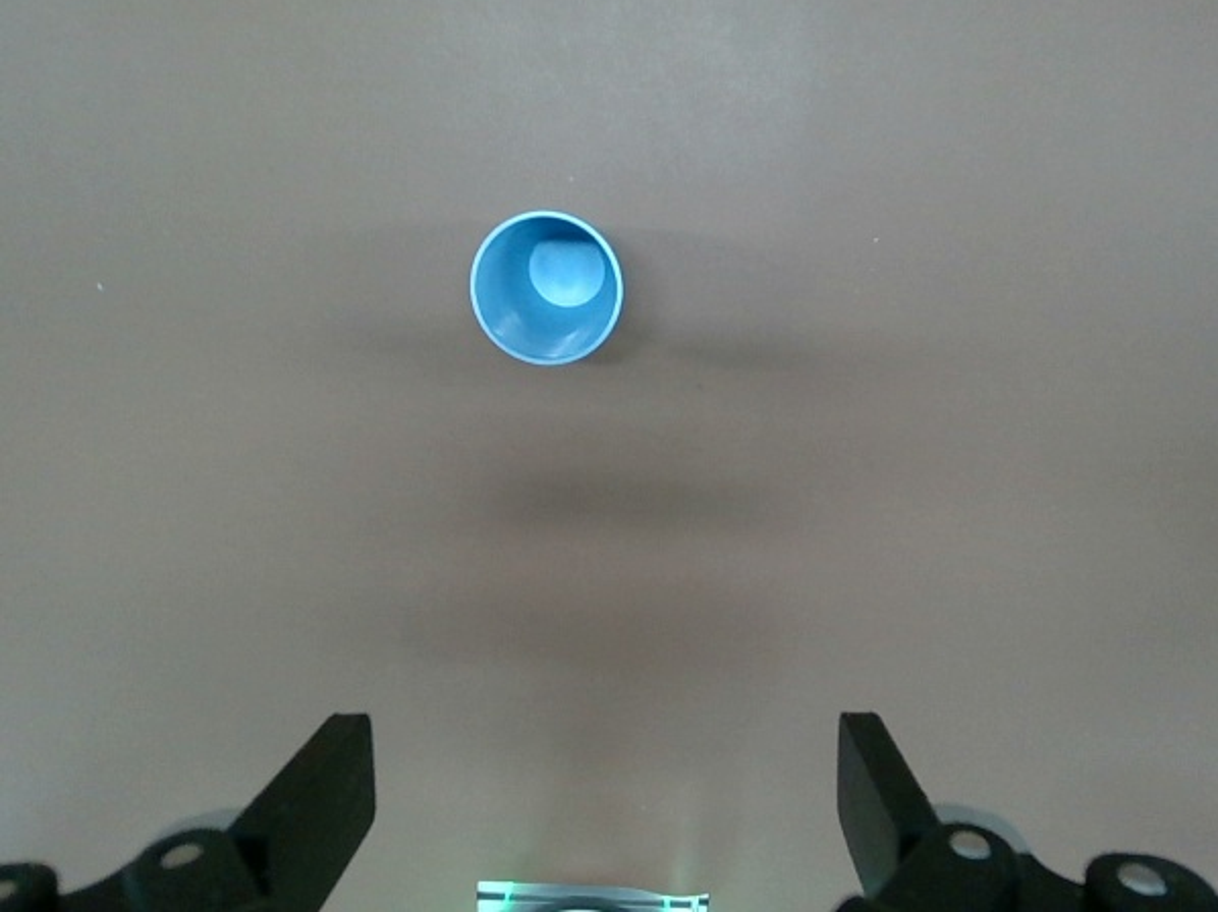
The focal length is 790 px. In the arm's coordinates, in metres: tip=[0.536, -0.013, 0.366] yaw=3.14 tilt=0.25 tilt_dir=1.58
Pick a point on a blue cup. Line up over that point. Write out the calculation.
Blue cup: pixel (544, 271)
Spot straight below the gripper: (639, 336)
Offset right in the picture ≈ -0.061 m
Offset up in the picture ≈ 0.045 m
Picture right, in the arm's axes = (cos(yaw), sin(yaw)) = (cos(3.14), sin(3.14)) = (-1.000, 0.002)
Picture up, in the arm's axes = (-sin(yaw), cos(yaw)) = (-0.002, -1.000)
Move = offset right · picture right + offset up · picture up = -0.061 · (-1.000, 0.002) + 0.045 · (-0.002, -1.000) = (0.061, -0.045) m
Goal = tip + move = (0.536, -0.013) + (0.061, -0.045) = (0.597, -0.058) m
Distance to move = √(0.061² + (-0.045)²) = 0.076 m
Lined up to begin with (within 0.02 m)? 0.076 ≥ 0.02, so no
